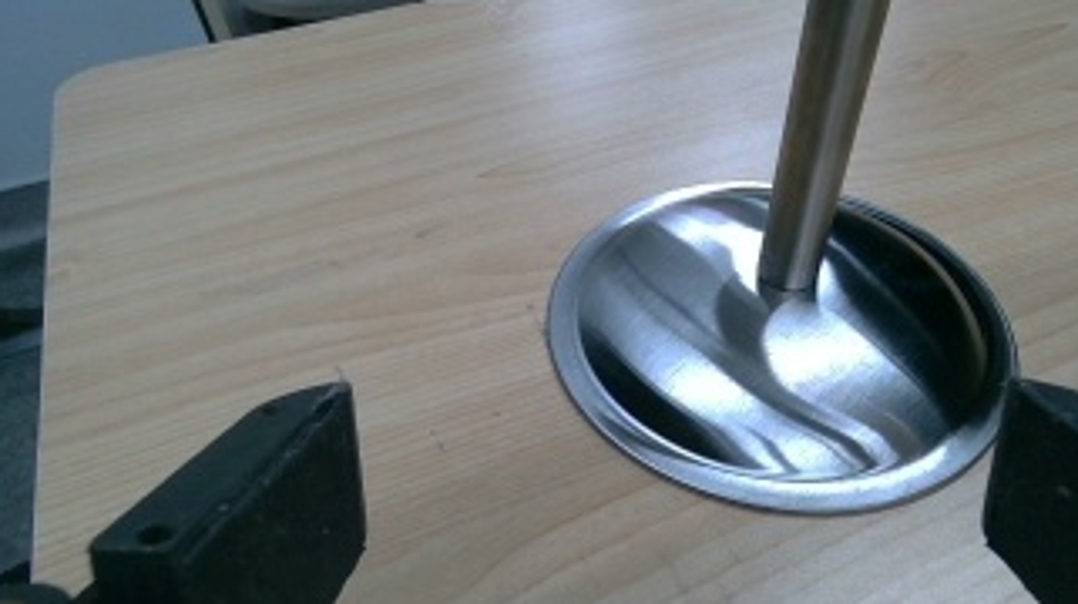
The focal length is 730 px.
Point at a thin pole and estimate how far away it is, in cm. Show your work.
Location: (827, 68)
Edge pixels: (786, 116), (854, 134)
Size in the image = √((854 − 786)² + (134 − 116)²) = 70 px
Physical size ≈ 1.8 cm
Distance from the camera = focal length × physical size / size in the image = 730 × 1.8 / 70 = 18.8 cm
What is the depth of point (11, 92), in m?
1.102
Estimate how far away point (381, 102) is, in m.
0.338
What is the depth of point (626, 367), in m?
0.220
